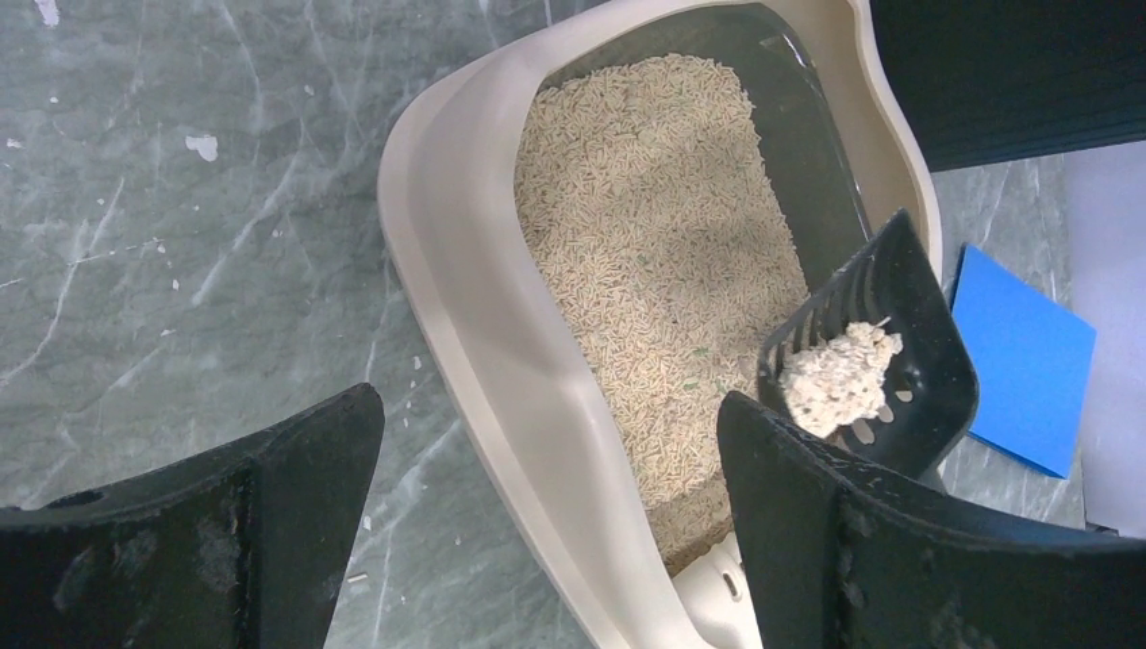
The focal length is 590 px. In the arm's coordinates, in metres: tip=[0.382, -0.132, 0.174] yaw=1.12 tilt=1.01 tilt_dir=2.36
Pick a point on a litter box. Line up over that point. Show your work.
Litter box: at (845, 168)
Going straight down, the gripper lands at: (407, 372)
Error right in the image: about 0.246 m
Error up in the image: about 0.127 m
Image right, in the arm's axes = (cos(yaw), sin(yaw)) = (cos(1.12), sin(1.12)) = (0.436, 0.900)
Image up, in the arm's axes = (-sin(yaw), cos(yaw)) = (-0.900, 0.436)
Move = error right * image right + error up * image up = 0.246 * (0.436, 0.900) + 0.127 * (-0.900, 0.436) = (-0.007, 0.277) m
Goal = tip + move = (0.382, -0.132) + (-0.007, 0.277) = (0.375, 0.145) m
Length of the move = sqrt((-0.007)^2 + 0.277^2) = 0.277 m
Lined up already (within 0.02 m)? 0.277 >= 0.02, so no
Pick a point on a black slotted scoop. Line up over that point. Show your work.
Black slotted scoop: at (885, 290)
Going straight down, the gripper lands at: (407, 372)
Error right in the image: about 0.172 m
Error up in the image: about 0.040 m
Image right, in the arm's axes = (cos(yaw), sin(yaw)) = (cos(1.12), sin(1.12)) = (0.436, 0.900)
Image up, in the arm's axes = (-sin(yaw), cos(yaw)) = (-0.900, 0.436)
Move = error right * image right + error up * image up = 0.172 * (0.436, 0.900) + 0.040 * (-0.900, 0.436) = (0.039, 0.172) m
Goal = tip + move = (0.382, -0.132) + (0.039, 0.172) = (0.421, 0.040) m
Length of the move = sqrt(0.039^2 + 0.172^2) = 0.176 m
Lined up already (within 0.02 m)? 0.176 >= 0.02, so no
